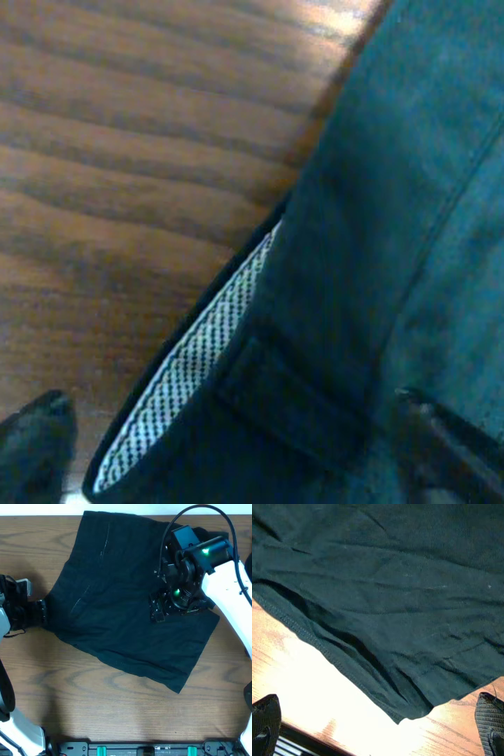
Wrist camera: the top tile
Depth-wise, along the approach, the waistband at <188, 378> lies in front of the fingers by 0.8 cm.
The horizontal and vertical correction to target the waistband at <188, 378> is 0.9 cm to the left and 0.2 cm up.
